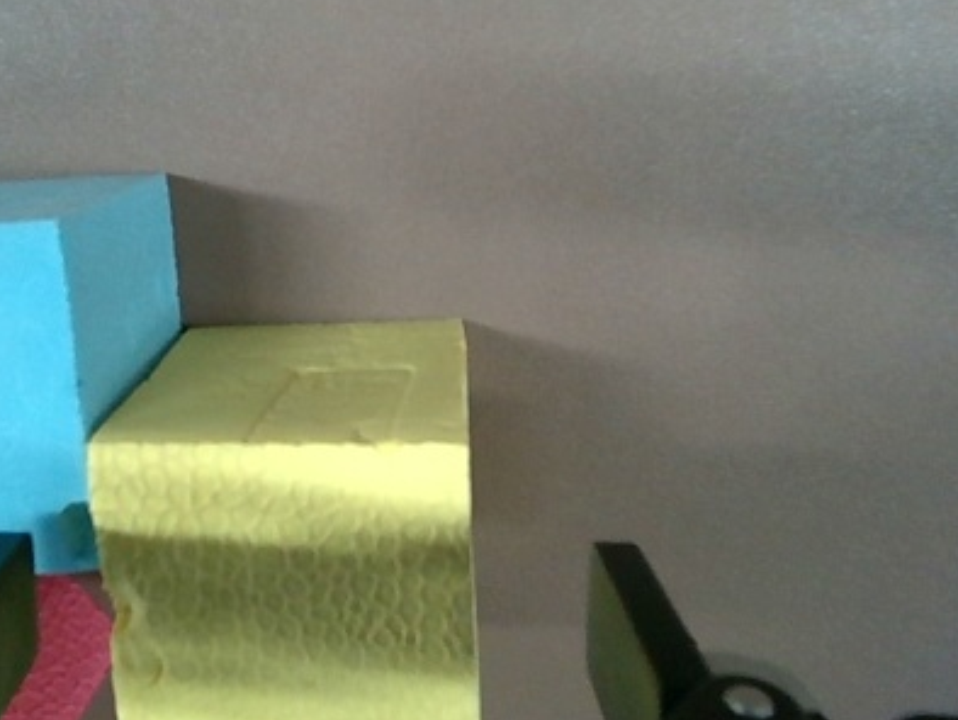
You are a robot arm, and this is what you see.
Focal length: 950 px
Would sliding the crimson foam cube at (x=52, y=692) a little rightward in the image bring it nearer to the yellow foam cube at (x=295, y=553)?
yes
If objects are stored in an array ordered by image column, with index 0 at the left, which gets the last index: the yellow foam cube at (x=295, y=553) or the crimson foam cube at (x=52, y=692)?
the yellow foam cube
